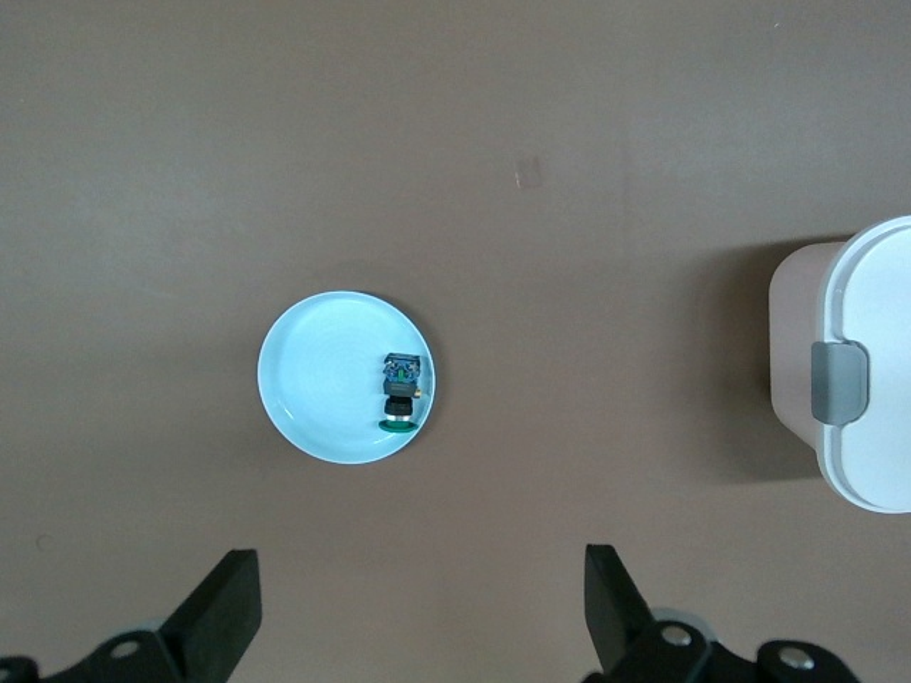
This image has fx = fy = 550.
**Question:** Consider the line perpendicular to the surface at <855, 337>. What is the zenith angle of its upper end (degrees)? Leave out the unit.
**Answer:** 7

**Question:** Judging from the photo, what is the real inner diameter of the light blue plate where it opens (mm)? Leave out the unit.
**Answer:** 166

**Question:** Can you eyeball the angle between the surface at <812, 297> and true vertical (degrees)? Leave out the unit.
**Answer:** 15

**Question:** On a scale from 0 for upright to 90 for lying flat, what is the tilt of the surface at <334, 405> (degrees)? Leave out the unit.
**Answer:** 87

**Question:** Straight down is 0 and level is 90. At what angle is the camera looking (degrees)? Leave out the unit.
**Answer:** 10

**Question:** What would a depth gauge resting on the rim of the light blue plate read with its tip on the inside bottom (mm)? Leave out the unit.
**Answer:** 14

